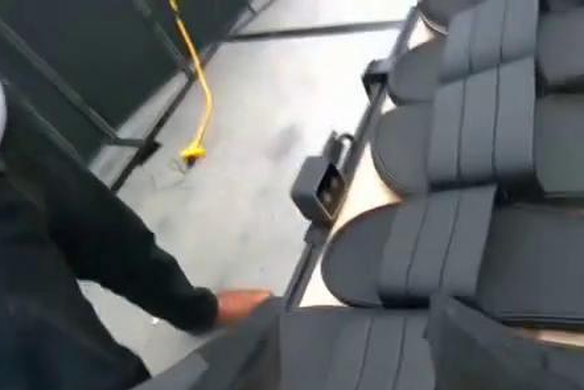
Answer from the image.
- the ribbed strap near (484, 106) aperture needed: 77 mm
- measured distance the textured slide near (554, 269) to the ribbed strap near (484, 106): 136 mm
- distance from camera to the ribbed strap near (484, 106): 330 mm
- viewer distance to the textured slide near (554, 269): 277 mm
